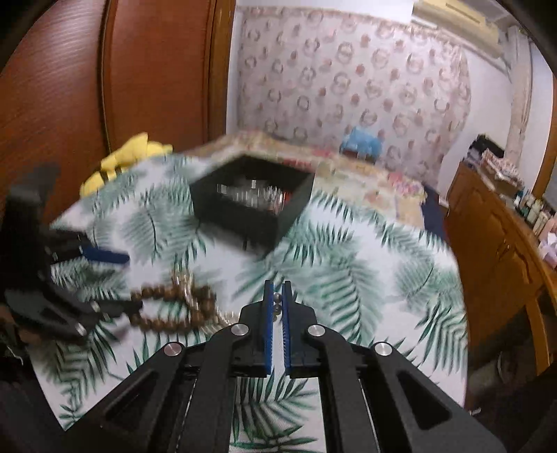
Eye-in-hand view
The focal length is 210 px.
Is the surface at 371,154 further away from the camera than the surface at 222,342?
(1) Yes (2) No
1
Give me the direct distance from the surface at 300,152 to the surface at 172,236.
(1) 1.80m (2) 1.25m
2
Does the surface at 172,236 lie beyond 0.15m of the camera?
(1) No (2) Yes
2
